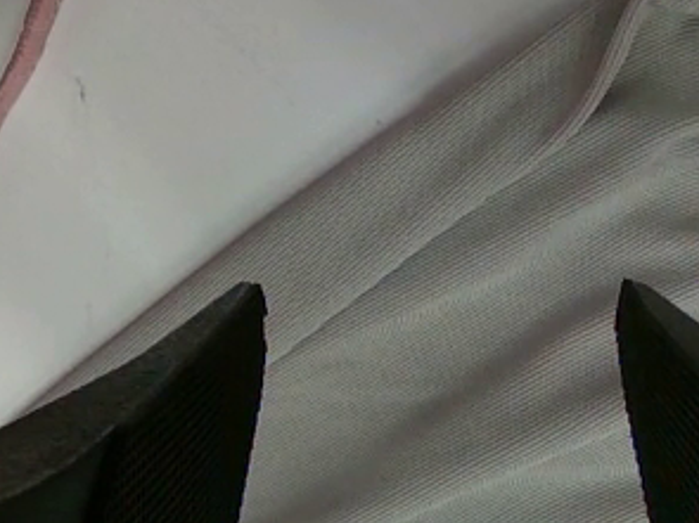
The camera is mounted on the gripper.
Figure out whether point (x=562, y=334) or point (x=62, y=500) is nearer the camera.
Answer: point (x=62, y=500)
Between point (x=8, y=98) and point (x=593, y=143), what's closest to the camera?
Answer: point (x=593, y=143)
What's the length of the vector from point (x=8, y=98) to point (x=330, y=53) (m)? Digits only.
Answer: 0.081
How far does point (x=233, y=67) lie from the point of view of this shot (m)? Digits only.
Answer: 0.209
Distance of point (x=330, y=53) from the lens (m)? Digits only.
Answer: 0.202
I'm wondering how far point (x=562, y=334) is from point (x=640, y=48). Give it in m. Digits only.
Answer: 0.065
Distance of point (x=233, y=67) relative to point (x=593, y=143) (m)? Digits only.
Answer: 0.082
